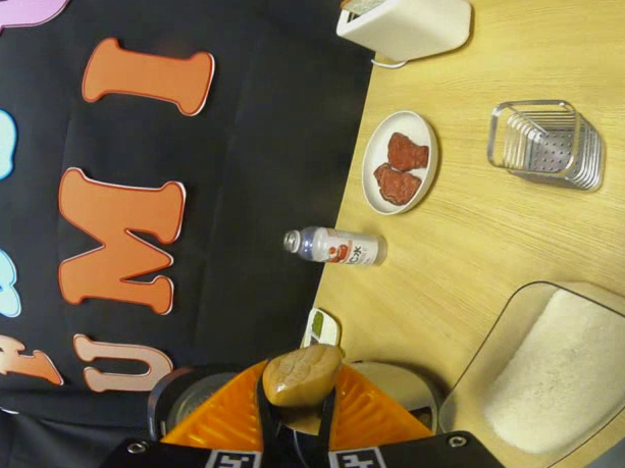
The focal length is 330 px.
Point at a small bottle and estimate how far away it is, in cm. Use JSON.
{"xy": [322, 244], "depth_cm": 51.8}
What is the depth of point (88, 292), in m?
0.660
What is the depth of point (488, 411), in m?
0.272
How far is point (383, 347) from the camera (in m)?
0.528
